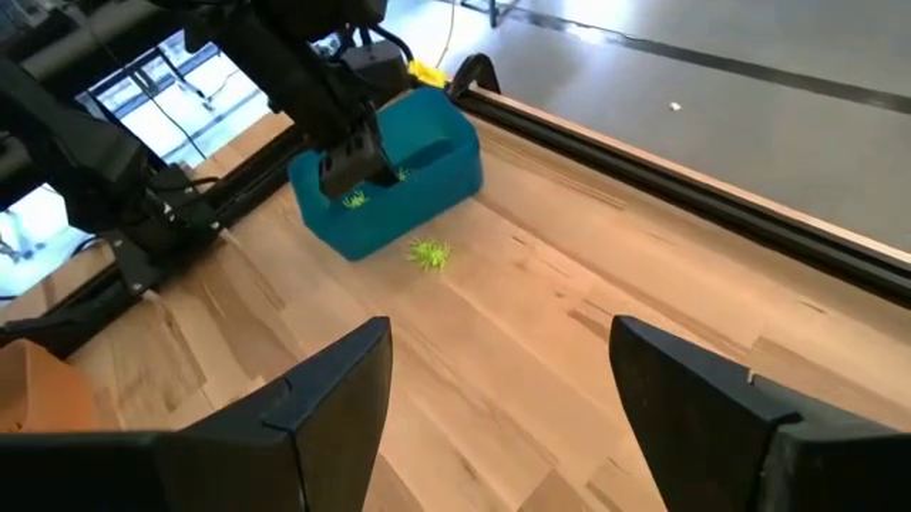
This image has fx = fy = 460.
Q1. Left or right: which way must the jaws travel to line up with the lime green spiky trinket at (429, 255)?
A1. left

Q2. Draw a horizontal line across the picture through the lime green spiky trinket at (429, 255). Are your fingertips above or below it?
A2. below

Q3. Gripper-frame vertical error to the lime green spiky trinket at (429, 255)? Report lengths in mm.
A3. down by 103 millimetres

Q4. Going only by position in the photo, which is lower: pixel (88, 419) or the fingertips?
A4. pixel (88, 419)

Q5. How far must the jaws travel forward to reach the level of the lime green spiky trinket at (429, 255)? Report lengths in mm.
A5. 328 millimetres

